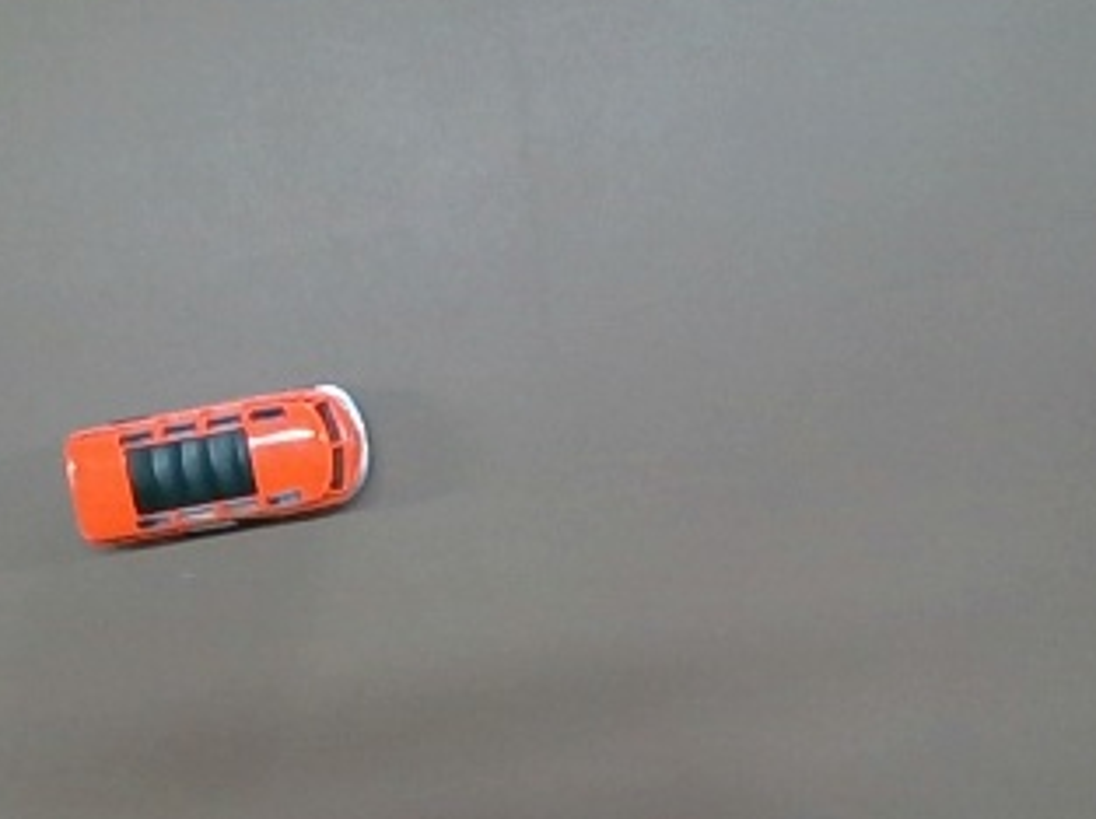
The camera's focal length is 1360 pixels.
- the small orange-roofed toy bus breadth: 50 millimetres
